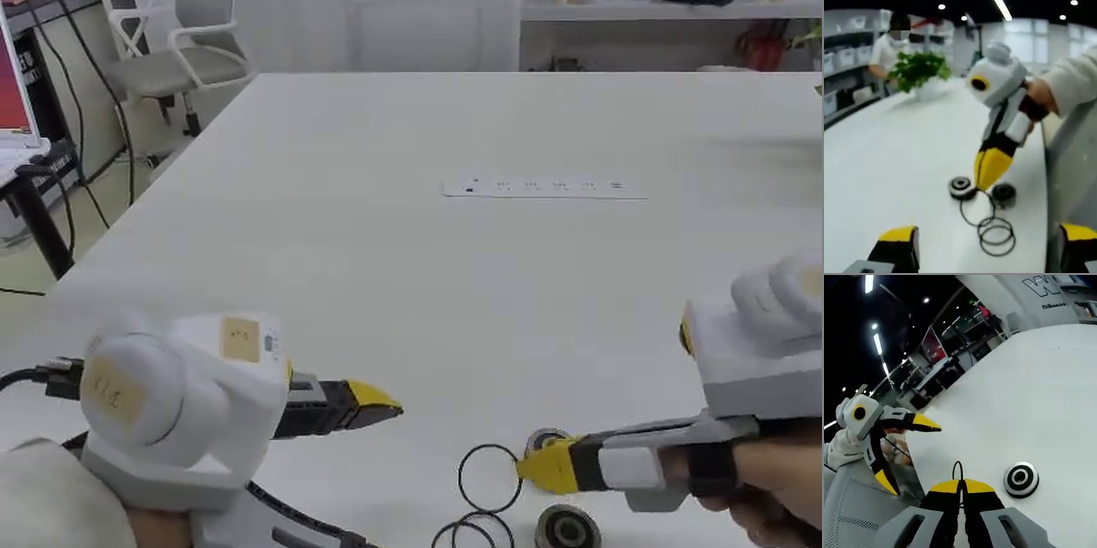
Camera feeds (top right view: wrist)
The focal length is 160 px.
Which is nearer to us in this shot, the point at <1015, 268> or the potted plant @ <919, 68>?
point at <1015, 268>
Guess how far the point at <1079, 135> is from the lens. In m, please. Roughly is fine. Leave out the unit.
0.24
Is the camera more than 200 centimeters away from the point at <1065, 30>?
Yes
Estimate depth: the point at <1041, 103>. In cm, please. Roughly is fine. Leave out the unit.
22
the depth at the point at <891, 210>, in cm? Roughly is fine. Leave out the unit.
23
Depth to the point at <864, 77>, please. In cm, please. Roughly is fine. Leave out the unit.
245
